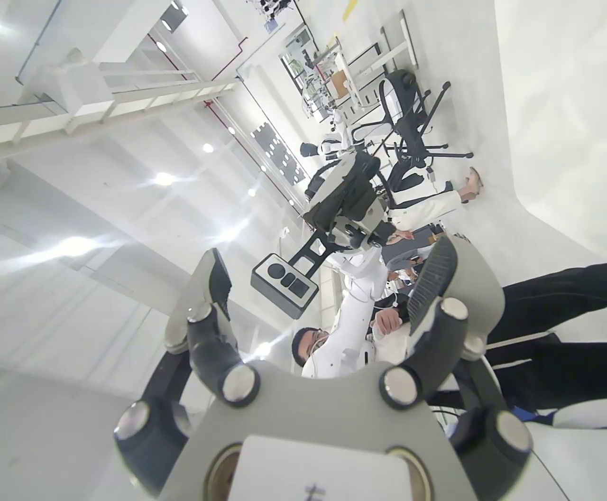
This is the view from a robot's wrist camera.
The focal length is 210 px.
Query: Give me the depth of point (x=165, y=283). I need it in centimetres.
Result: 410 cm.
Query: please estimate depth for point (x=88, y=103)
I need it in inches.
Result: 131 in.
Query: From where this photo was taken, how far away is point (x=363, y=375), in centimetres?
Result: 6 cm.
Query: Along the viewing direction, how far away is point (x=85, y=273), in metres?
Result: 3.11 m.
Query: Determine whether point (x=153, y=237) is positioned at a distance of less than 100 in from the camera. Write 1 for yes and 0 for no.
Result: 0
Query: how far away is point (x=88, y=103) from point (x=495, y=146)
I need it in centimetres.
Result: 546 cm.
